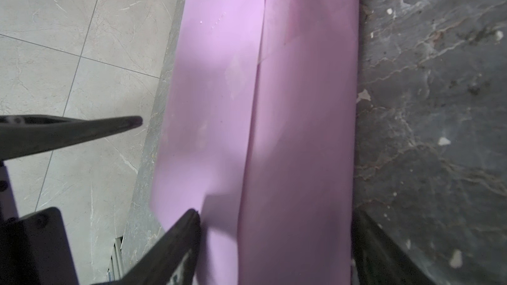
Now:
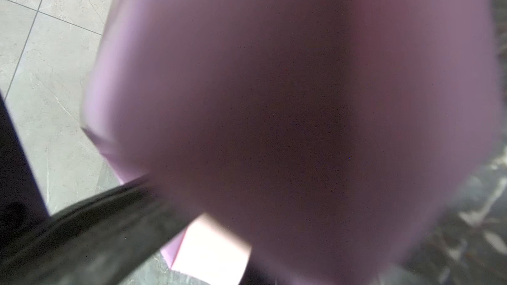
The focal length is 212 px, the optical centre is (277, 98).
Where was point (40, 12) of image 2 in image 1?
[82, 57]
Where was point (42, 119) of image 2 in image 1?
[86, 146]
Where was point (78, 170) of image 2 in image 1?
[114, 187]
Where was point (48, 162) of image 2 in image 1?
[92, 181]
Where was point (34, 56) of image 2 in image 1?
[79, 94]
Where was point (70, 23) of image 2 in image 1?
[105, 63]
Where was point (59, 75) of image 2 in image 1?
[98, 107]
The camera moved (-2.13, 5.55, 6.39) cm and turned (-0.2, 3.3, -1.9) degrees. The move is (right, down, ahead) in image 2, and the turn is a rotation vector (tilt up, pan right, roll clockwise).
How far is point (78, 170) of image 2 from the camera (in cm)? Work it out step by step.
Same point in image 1: (114, 187)
Lens distortion: small, but non-square pixels can throw off triangulation
Depth: about 50.4 cm
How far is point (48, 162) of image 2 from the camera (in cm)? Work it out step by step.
Same point in image 1: (92, 181)
Lens distortion: small, but non-square pixels can throw off triangulation
Depth: about 47.0 cm
